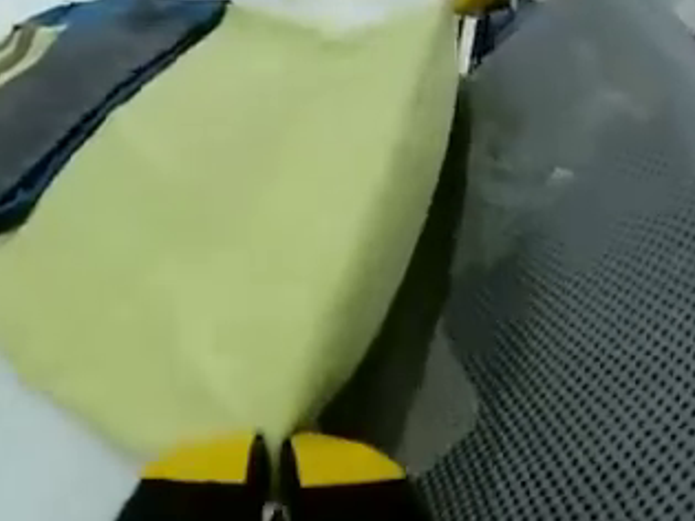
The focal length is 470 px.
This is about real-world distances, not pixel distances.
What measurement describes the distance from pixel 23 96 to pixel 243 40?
0.186 metres

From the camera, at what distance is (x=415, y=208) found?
0.613 feet

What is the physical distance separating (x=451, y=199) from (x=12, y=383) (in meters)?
0.246

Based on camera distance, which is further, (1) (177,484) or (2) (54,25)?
(2) (54,25)

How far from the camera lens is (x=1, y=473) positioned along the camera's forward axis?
14.2cm

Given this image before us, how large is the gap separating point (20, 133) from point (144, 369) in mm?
196

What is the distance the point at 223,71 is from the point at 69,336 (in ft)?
0.746

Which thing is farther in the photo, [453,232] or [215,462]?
[453,232]

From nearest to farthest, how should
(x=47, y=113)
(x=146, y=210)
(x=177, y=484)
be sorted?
1. (x=177, y=484)
2. (x=146, y=210)
3. (x=47, y=113)

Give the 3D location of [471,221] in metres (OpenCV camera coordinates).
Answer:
(0.065, -0.019, 0.236)

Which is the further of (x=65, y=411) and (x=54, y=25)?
(x=54, y=25)

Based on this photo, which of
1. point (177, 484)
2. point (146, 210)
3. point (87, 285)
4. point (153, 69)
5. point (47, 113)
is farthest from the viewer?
point (153, 69)

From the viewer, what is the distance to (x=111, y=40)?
324mm

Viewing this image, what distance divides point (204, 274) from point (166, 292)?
0.019 metres

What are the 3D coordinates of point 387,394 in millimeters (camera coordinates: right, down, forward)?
(18, 57, 194)

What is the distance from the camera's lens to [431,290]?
226 mm

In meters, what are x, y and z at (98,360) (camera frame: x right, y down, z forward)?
(-0.107, 0.045, 0.178)

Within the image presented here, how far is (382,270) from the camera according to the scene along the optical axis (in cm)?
17.0

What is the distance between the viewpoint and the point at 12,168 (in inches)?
8.86

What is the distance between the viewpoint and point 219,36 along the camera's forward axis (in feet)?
1.152

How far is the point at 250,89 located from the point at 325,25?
137mm

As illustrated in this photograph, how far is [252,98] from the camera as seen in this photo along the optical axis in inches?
11.86

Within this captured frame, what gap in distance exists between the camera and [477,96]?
28.6cm
